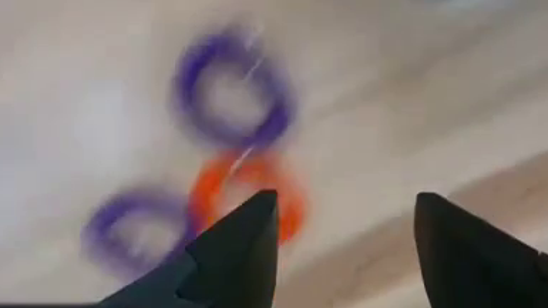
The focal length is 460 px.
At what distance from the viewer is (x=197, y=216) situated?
23.9 centimetres

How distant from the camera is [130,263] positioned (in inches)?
9.81

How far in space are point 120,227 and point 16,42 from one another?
0.322ft

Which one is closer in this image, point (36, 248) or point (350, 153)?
point (350, 153)

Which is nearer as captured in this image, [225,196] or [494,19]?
[494,19]

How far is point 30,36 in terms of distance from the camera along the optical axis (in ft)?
0.679

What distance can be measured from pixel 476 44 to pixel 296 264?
0.144m

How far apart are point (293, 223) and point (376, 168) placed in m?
0.051

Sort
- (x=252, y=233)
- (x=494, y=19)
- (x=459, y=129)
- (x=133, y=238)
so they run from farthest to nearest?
1. (x=133, y=238)
2. (x=459, y=129)
3. (x=494, y=19)
4. (x=252, y=233)

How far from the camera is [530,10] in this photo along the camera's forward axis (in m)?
0.199

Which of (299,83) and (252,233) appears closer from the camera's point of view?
(252,233)

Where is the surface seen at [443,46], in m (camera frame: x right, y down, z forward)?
(0.079, -0.050, 0.205)

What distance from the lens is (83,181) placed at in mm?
233

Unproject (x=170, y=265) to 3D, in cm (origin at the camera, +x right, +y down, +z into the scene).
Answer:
(-1.5, 1.6, 7.0)

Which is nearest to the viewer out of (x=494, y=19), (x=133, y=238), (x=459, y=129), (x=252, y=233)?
(x=252, y=233)

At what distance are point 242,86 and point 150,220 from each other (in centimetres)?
8.4

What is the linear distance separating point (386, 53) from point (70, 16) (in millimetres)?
140

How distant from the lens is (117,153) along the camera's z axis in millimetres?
227

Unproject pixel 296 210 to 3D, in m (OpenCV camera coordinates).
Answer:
(0.012, 0.029, 0.238)

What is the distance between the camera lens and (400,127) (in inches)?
8.70

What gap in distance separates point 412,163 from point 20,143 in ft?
0.617

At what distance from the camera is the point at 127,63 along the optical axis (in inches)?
8.30

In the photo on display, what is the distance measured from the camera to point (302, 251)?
0.248 m
